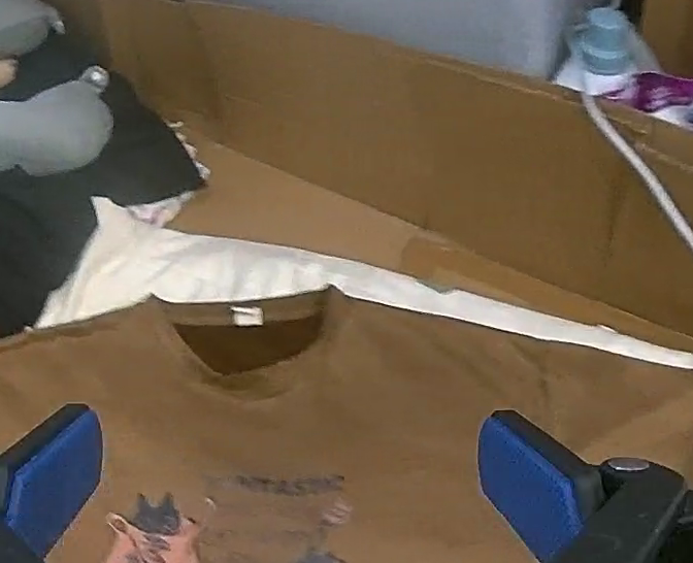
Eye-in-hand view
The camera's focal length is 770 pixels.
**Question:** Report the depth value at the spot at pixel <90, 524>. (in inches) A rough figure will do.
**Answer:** It's about 25 inches away.

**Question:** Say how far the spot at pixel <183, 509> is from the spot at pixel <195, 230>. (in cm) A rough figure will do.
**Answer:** approx 36 centimetres

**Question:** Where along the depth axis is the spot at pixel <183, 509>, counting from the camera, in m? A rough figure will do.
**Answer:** Somewhere near 0.63 metres.

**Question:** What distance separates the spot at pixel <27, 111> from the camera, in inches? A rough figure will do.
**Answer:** I'd estimate 31 inches.

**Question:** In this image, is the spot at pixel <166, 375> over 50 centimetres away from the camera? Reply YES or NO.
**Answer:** YES

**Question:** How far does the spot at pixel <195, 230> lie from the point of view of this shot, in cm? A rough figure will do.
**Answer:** Around 88 centimetres.

